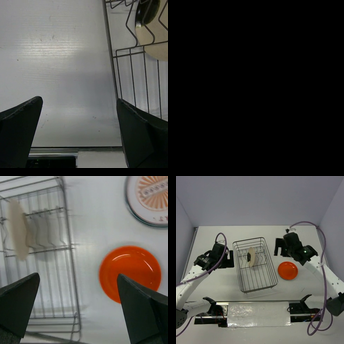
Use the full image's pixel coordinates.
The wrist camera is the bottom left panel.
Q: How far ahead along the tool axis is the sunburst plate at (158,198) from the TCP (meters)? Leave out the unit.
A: 0.239
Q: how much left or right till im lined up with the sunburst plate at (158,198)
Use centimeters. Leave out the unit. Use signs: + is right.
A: 18.5
